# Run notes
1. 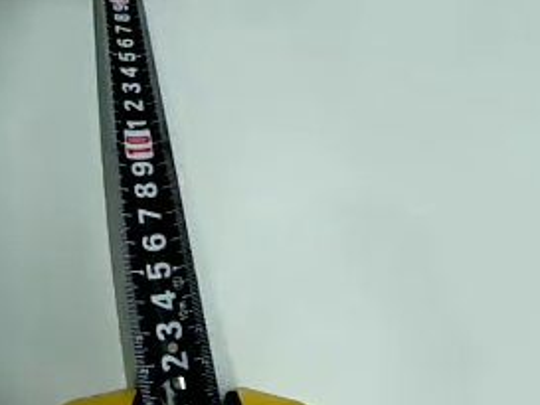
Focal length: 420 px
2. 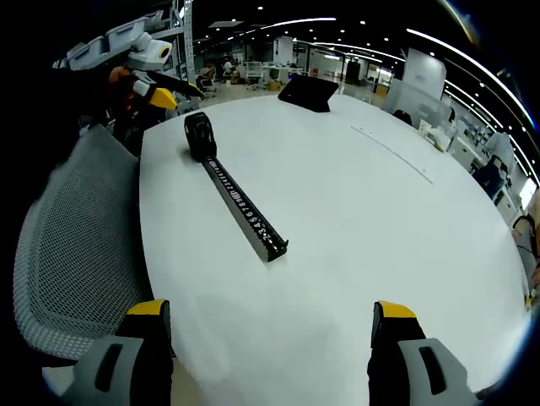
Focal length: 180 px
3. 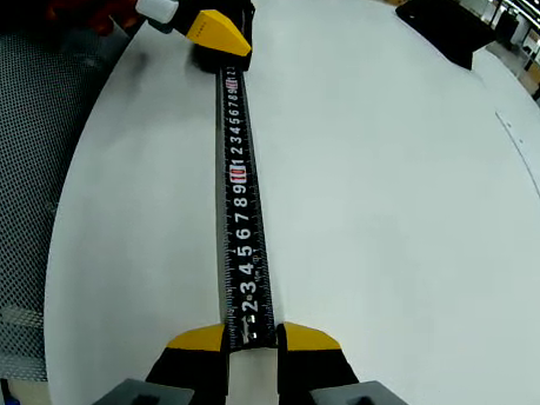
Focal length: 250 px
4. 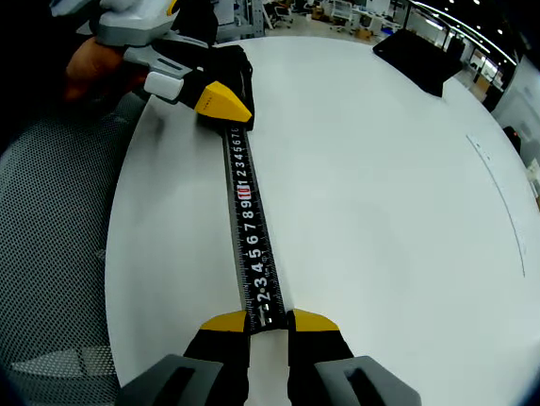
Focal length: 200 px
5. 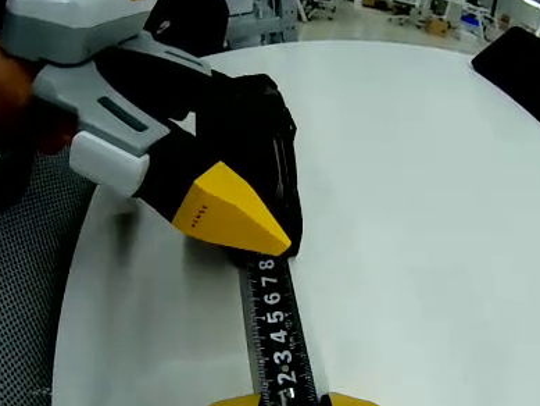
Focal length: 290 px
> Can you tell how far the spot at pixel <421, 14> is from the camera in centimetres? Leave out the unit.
274.2
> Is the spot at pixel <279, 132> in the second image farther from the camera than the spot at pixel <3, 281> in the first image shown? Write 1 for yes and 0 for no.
1
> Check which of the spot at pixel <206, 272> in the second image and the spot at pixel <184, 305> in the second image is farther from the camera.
spot at pixel <206, 272> in the second image
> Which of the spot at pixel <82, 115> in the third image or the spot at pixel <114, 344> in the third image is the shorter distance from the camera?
spot at pixel <114, 344> in the third image
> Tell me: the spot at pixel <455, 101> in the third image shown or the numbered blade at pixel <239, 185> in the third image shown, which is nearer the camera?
numbered blade at pixel <239, 185> in the third image shown
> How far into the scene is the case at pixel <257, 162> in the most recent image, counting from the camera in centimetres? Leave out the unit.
14.3
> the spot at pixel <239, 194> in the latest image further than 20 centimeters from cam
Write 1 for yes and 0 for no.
0
